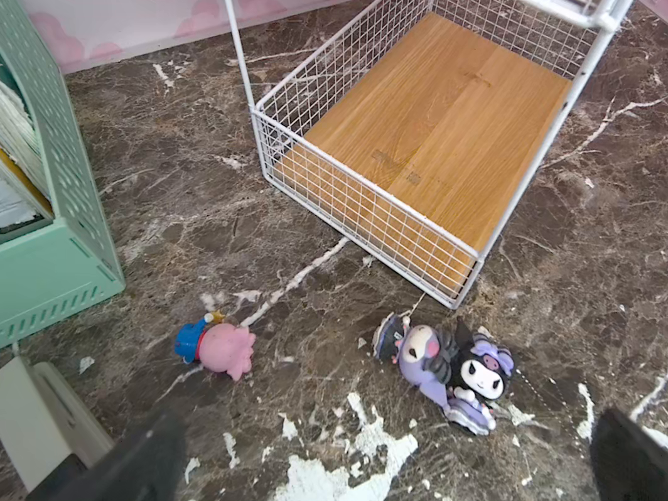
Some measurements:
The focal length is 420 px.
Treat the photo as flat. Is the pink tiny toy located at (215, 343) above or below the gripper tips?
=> above
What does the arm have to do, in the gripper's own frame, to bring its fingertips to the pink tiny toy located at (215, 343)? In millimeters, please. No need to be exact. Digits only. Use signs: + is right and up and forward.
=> -112, -123, 145
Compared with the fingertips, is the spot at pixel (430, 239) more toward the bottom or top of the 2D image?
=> top
